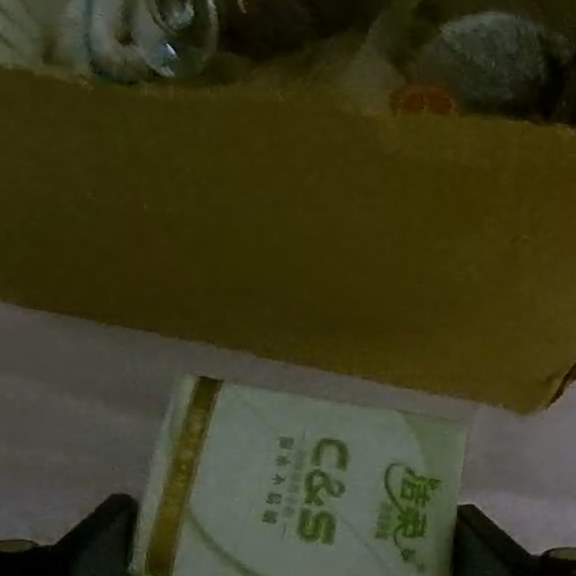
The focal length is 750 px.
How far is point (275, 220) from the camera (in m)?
0.146
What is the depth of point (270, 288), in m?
0.170
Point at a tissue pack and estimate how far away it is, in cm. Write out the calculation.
Position in the image: (302, 507)
Opposite edges: (148, 481), (453, 533)
Size in pixels = √((453 - 148)² + (533 - 481)²) = 309 px
True size ≈ 5.3 cm
Depth = focal length · true size / size in pixels = 750 · 5.3 / 309 = 12.9 cm
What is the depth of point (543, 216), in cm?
13.0
